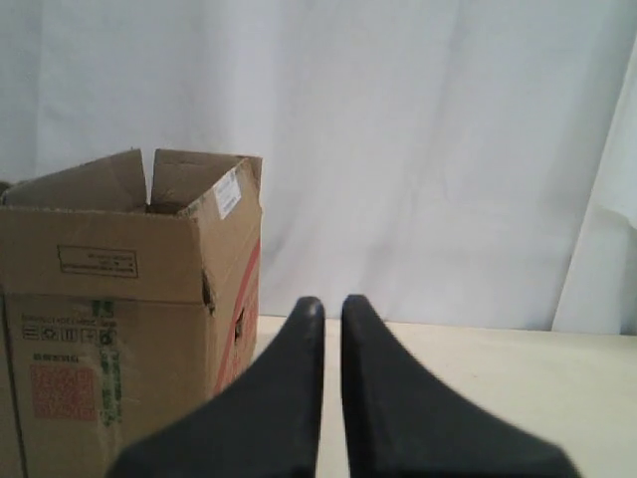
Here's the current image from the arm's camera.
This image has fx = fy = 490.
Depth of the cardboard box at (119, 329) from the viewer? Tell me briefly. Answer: 33.7 cm, roughly.
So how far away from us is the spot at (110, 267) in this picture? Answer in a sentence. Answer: The depth is 32.0 cm.
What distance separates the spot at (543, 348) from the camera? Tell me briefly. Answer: Approximately 68.6 cm.
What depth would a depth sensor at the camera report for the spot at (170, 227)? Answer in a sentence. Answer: That's 31.3 cm.
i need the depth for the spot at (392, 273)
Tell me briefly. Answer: 68.3 cm from the camera.
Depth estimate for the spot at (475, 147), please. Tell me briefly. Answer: 62.3 cm.
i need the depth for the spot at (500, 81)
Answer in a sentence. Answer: Its depth is about 59.6 cm.
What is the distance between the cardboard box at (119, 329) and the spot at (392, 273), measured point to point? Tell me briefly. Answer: Straight line: 42.1 cm.
